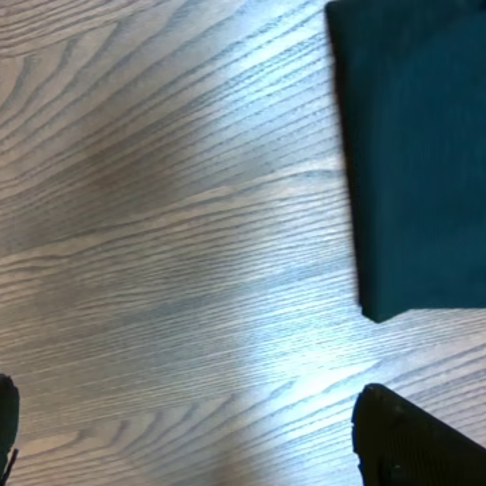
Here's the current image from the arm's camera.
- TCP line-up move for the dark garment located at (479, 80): Right by 181 millimetres, then up by 45 millimetres.
